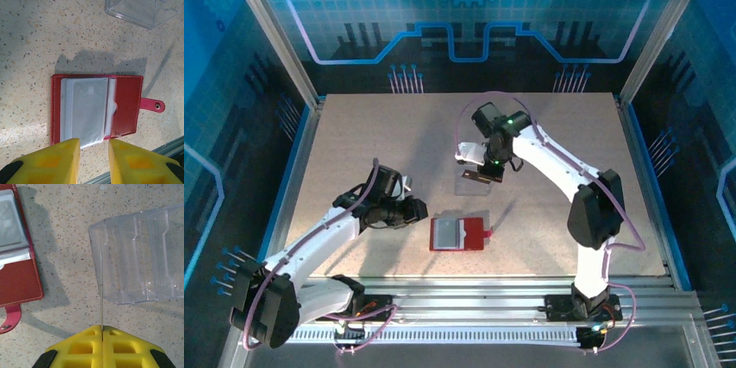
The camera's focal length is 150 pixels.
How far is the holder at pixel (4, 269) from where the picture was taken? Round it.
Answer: 0.21 meters
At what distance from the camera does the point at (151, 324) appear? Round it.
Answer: 0.24 meters
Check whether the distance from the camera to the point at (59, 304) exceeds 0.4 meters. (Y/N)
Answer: N
